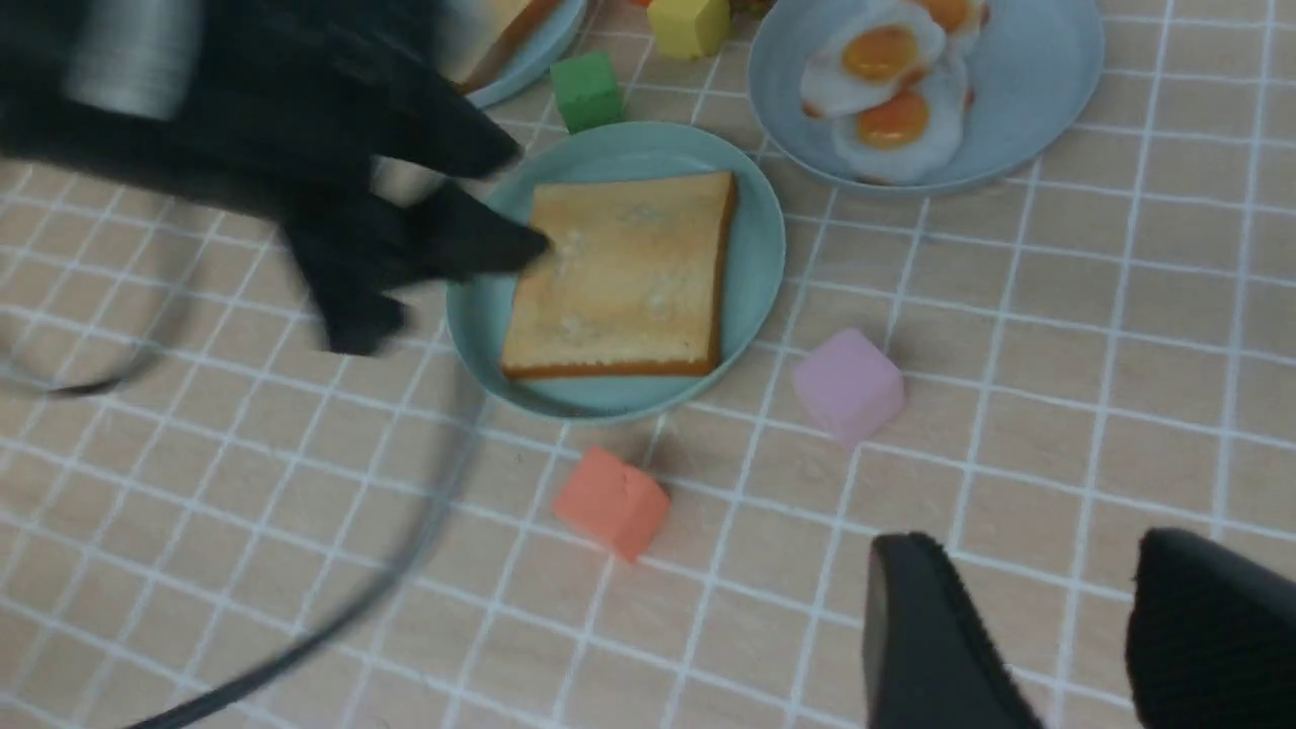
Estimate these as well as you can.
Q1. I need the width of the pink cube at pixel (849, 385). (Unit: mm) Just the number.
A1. 43

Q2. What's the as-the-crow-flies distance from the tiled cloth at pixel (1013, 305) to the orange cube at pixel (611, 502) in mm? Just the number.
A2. 211

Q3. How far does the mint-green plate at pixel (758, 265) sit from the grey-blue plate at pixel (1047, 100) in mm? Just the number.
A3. 174

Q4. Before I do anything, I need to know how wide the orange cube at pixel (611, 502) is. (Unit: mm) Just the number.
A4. 48

